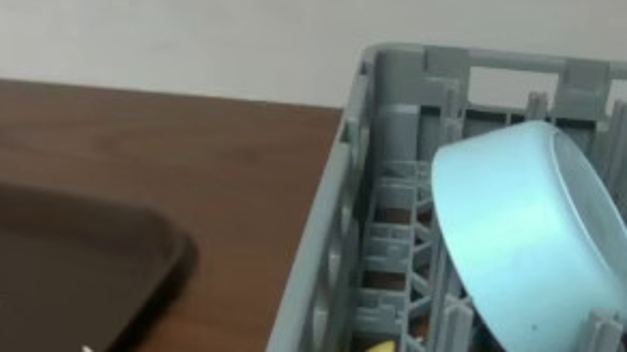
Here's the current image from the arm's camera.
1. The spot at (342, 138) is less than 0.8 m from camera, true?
yes
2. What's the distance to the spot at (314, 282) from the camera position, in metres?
0.239 m
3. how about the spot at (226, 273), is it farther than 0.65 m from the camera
no
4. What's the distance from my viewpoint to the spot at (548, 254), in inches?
9.8 in
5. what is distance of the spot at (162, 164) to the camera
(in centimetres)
52.4 cm
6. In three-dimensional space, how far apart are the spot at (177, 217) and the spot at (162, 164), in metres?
0.077 m
